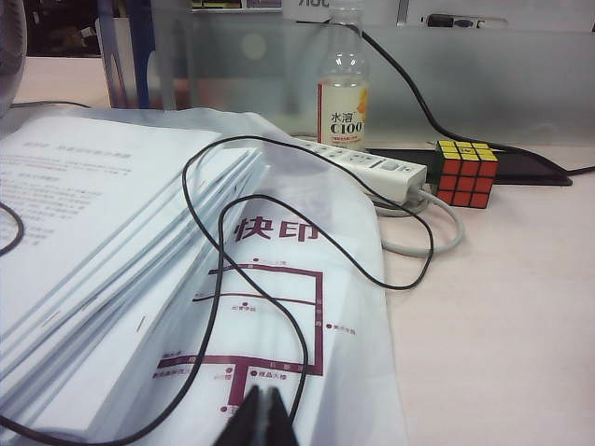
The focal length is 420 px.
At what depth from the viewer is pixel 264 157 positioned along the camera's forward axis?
1.499ft

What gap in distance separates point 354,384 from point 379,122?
0.474 meters

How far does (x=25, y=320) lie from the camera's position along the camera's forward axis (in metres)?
0.213

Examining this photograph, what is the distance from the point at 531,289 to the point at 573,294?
1.29 inches

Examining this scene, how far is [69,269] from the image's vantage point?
0.246m

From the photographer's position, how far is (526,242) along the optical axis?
420 millimetres

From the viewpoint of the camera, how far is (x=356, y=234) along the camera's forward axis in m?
0.376

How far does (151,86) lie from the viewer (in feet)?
1.579

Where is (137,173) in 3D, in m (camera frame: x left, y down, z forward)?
(0.130, -0.041, 0.349)

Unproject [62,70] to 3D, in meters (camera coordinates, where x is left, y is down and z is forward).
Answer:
(0.558, -0.363, 1.024)

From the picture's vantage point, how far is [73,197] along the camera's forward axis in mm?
315

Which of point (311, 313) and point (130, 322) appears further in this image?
point (311, 313)

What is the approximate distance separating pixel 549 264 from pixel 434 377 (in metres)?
0.189

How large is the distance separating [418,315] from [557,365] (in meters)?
0.096

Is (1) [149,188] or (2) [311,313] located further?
(1) [149,188]

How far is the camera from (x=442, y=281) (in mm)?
365

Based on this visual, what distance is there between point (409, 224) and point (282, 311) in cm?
21.1

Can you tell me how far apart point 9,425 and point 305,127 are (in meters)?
0.549

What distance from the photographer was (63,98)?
0.818m

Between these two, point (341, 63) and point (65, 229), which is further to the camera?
point (341, 63)

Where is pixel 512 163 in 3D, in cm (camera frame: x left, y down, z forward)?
(-29.5, -8.2, 58.0)

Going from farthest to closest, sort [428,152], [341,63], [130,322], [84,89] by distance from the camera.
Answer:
[84,89] → [428,152] → [341,63] → [130,322]

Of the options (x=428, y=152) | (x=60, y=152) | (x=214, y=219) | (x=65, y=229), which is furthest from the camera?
(x=428, y=152)
